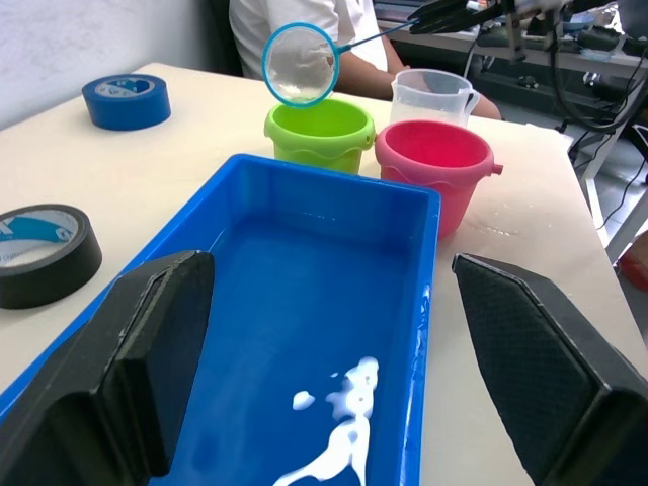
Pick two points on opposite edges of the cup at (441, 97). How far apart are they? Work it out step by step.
Actual size ≈ 10.4 cm
Endpoints: (393, 95), (479, 99)
Size in the image = √((479 − 393)² + (99 − 95)²) = 86 px
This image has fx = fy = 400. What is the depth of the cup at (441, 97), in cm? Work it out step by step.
Depth = focal length × actual size / size in the image = 400 × 10.4 / 86 = 48.4 cm
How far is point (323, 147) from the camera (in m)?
0.378
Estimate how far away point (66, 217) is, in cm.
33.3
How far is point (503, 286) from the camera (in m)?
0.077
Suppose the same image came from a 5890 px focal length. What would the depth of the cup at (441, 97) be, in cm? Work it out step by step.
Depth = focal length × actual size / size in the image = 5890 × 10.4 / 86 = 712.3 cm
